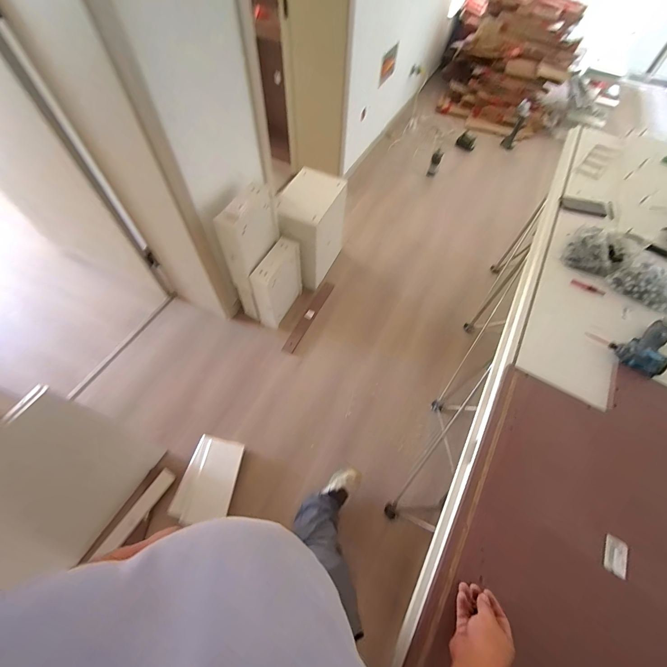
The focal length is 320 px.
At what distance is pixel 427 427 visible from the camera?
151.4cm

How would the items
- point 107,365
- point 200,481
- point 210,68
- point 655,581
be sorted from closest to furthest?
point 655,581 → point 210,68 → point 200,481 → point 107,365

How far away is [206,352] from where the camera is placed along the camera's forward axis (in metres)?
1.76

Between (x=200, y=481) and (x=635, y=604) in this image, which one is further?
(x=200, y=481)

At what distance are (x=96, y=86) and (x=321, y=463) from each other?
1.73 meters

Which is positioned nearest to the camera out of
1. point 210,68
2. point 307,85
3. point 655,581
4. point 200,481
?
point 655,581

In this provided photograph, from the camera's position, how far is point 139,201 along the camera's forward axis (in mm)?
1470

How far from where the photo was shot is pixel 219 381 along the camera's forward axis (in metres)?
1.68

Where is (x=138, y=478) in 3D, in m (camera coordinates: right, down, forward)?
(-0.879, 0.653, 1.426)

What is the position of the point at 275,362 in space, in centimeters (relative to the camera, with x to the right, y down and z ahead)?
(-31.2, 15.6, 169.2)

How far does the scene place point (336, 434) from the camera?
1.50 m

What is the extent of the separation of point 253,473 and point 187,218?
3.618 feet

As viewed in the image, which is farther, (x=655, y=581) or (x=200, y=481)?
(x=200, y=481)

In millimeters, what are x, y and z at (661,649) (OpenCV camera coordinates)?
(821, 791, 793)

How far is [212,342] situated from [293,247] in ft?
2.34

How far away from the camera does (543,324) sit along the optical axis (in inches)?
37.94

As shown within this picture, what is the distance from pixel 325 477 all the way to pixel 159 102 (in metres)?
1.53

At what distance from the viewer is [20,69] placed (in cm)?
100.9

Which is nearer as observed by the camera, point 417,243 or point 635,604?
point 635,604

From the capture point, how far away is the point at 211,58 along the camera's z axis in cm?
108.0

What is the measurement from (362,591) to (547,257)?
57.63 inches

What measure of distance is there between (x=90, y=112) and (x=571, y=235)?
1858mm

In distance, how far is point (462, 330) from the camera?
1.83 m
